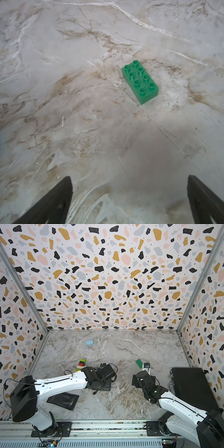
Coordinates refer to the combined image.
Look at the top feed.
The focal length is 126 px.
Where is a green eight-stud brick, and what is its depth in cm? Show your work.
Pixel: (140, 82)
Edge pixels: (129, 63), (151, 99)
Span in pixels = sqrt((151 - 129)^2 + (99 - 63)^2) = 42 px
True span ≈ 6.7 cm
Depth = focal length * true span / span in pixels = 126 * 6.7 / 42 = 20.1 cm
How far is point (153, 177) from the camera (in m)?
0.159
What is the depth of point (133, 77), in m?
0.192
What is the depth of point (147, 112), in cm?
19.3
